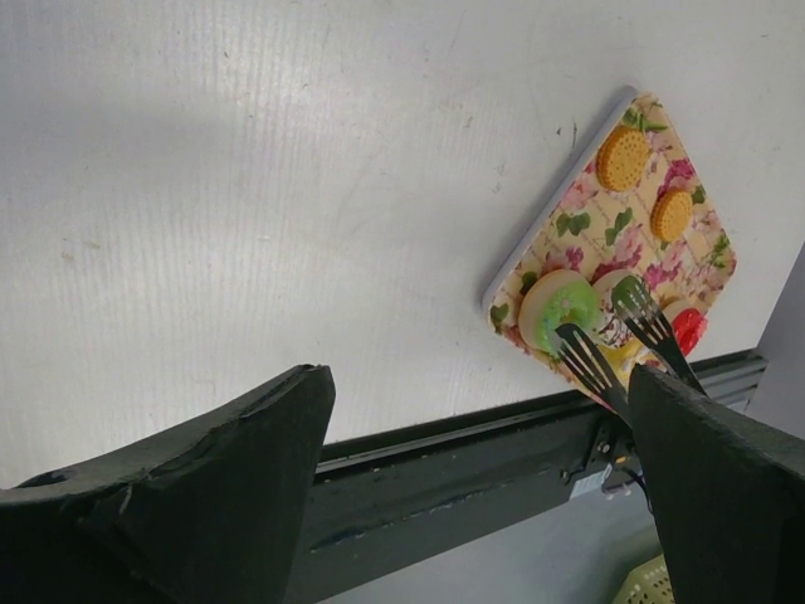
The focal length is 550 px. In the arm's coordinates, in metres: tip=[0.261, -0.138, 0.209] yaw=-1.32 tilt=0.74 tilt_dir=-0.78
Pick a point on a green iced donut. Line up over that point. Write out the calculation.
Green iced donut: pixel (561, 310)
Going straight down, the gripper lands at: (253, 200)
Error right in the picture ≈ 0.196 m
Error up in the picture ≈ -0.118 m
Picture right, in the arm's axes = (cos(yaw), sin(yaw)) = (cos(-1.32), sin(-1.32)) = (0.248, -0.969)
Picture up, in the arm's axes = (-sin(yaw), cos(yaw)) = (0.969, 0.248)
Move = error right × picture right + error up × picture up = 0.196 × (0.248, -0.969) + (-0.118) × (0.969, 0.248) = (-0.066, -0.219) m
Goal = tip + move = (0.261, -0.138) + (-0.066, -0.219) = (0.195, -0.357) m
Length of the move = √((-0.066)² + (-0.219)²) = 0.229 m
Lined up already (within 0.02 m)? 0.229 ≥ 0.02, so no
